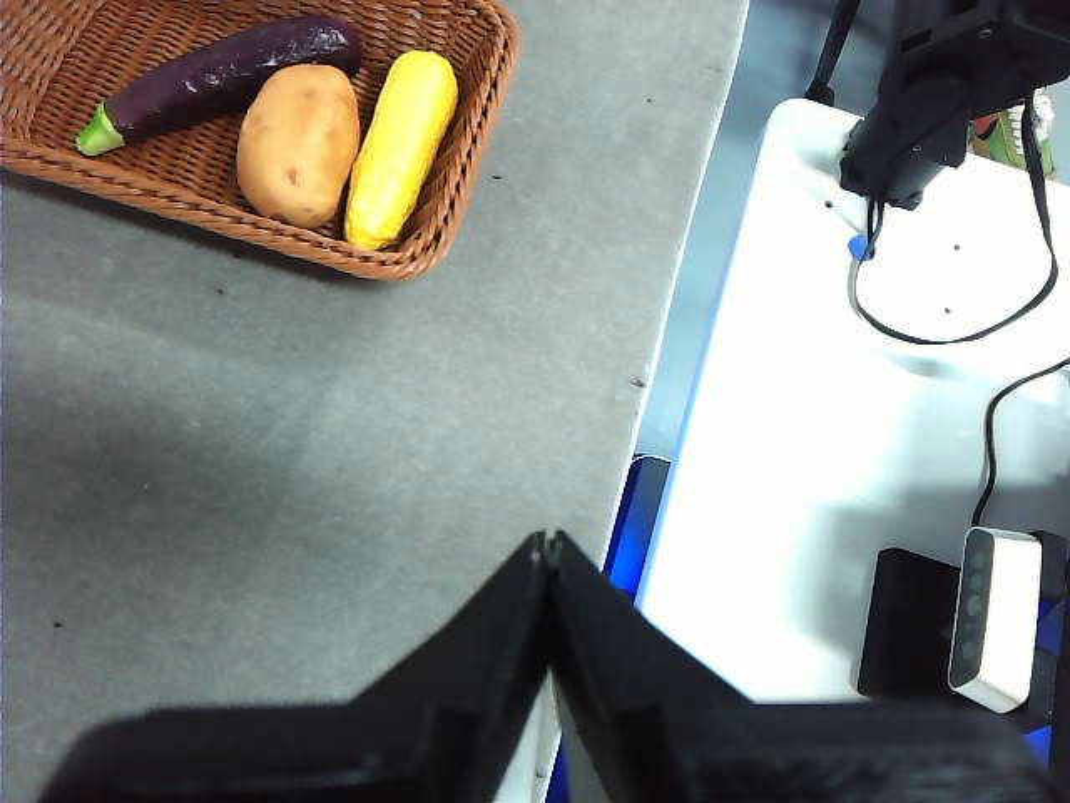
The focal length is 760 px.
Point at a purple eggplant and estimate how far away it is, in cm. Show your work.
Location: (219, 76)
Opposite edges: (84, 127), (357, 32)
Span in the image = √((357 − 84)² + (127 − 32)²) = 289 px
Physical span ≈ 16.2 cm
Distance from the camera = focal length × physical span / span in the image = 760 × 16.2 / 289 = 42.6 cm
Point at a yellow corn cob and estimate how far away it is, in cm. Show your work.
Location: (403, 141)
Opposite edges: (365, 138), (432, 164)
Span in the image = √((432 − 365)² + (164 − 138)²) = 72 px
Physical span ≈ 3.8 cm
Distance from the camera = focal length × physical span / span in the image = 760 × 3.8 / 72 = 40.1 cm
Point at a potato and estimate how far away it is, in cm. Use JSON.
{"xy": [298, 146], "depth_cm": 40.3}
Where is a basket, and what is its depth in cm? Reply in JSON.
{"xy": [453, 186], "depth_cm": 40.8}
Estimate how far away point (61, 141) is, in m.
0.436
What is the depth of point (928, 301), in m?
0.531
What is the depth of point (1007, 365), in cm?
52.7
